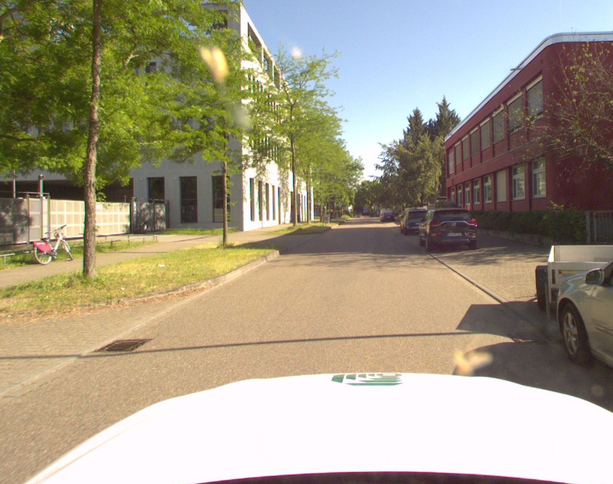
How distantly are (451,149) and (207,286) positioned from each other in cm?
3563

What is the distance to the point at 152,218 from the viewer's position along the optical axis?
34175mm

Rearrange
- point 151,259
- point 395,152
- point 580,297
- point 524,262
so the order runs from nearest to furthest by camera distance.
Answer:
point 580,297 → point 524,262 → point 151,259 → point 395,152

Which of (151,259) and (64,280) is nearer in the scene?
(64,280)

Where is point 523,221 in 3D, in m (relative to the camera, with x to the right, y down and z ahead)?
(8.92, -0.79, 16.68)

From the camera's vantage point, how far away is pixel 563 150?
1427 cm

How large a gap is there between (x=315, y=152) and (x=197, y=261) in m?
22.8

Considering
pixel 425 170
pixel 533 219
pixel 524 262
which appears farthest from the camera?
pixel 425 170

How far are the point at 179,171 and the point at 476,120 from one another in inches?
937

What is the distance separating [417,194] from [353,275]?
45897 mm

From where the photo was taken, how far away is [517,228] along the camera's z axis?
17.6m

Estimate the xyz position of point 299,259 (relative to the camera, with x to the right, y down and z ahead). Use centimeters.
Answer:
(-14, 55, 1469)

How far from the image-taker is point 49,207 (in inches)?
940

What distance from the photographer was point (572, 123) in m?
14.3

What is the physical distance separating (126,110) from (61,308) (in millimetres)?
3768

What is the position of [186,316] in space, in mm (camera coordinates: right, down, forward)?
(-1789, 1124, 7072)

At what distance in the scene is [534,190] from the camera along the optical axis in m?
20.3

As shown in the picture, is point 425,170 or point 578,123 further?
point 425,170

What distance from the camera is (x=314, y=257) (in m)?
15.1

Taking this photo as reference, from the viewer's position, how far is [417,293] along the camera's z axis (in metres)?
7.84

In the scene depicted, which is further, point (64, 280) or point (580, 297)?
point (64, 280)

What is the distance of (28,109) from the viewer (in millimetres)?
13331

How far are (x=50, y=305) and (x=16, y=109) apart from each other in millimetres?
7251
